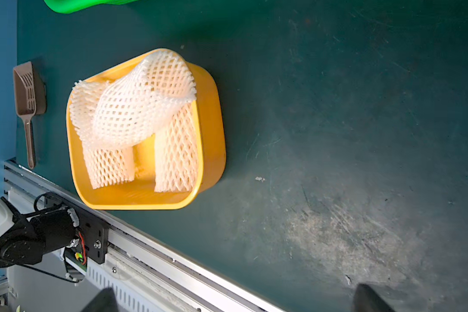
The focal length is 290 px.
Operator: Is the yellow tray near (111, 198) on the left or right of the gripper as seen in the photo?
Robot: left
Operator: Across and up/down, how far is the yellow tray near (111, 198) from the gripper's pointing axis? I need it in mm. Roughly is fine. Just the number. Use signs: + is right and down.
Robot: -162, 153
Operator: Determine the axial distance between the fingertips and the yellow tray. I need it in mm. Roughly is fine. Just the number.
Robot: 258
